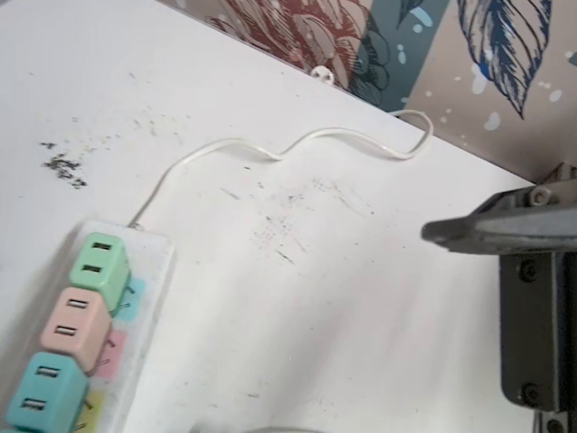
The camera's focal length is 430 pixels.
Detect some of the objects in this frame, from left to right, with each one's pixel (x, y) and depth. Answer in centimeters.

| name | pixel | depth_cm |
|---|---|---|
| pink usb charger | [78, 327] | 26.8 |
| teal usb charger | [101, 266] | 29.1 |

